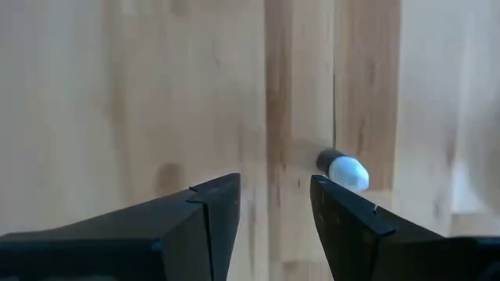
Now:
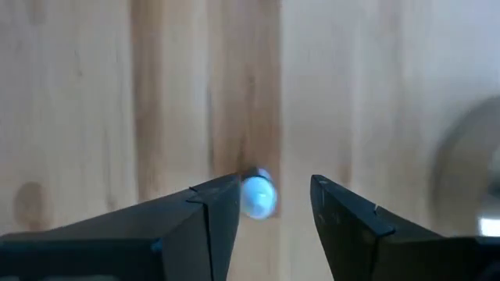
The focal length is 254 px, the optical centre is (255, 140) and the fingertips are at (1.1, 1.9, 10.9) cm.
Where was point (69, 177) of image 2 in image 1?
[204, 158]
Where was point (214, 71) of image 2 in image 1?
[339, 60]
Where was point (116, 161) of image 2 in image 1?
[248, 141]
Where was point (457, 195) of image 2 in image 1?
out of view
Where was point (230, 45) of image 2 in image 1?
[354, 36]
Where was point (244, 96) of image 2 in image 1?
[365, 82]
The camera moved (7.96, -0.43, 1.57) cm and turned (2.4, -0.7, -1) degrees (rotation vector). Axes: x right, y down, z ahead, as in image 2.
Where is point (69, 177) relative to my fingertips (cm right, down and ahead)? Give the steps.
Same point in image 1: (204, 158)
Lens distortion: small
Corrected for the turn = (204, 158) rotated by (-2.4, 0.7, 1) degrees = (207, 168)
Disparity in x = 207 - 69 = 138 px
Pixels from centre = 207 - 255 = -48 px
Depth = (focal length * move right - pixels from centre * move ahead) / disparity = (254 * 7.96 - (-48) * 1.57) / 138 = (2021.84 - (-75.36)) / 138 = 2097.2 / 138 = 15.2 cm
Right of the camera ≈ -11.3 cm
Down from the camera ≈ 2.2 cm
From the fingertips = (right, down, depth) - fingertips = (-11.3, 2.2, 15.2) - (1.1, 1.9, 10.9) = (-12.4, 0.3, 4.3) cm
Would closing now pinch that exact spot? no
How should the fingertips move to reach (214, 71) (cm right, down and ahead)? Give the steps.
Same point in image 1: (339, 60)
Lens distortion: small
Corrected for the turn = (339, 60) rotated by (-2.4, 0.7, 1) degrees = (343, 73)
Disparity in x = 343 - 214 = 129 px
Pixels from centre = 343 - 255 = 88 px
Depth = (focal length * move right - pixels from centre * move ahead) / disparity = (254 * 7.96 - 88 * 1.57) / 129 = (2021.84 - 138.16) / 129 = 1883.68 / 129 = 14.6 cm
Right of the camera = (x - centre x) * depth / focal length = (214 - 255) * 14.6 / 254 = -2.4 cm
Down from the camera = (y - centre y) * depth / focal length = (71 - 140) * 14.6 / 254 = -4.0 cm
From the fingertips = (right, down, depth) - fingertips = (-2.4, -4.0, 14.6) - (1.1, 1.9, 10.9) = (-3.5, -5.9, 3.7) cm
Would closing now pinch that exact spot? no
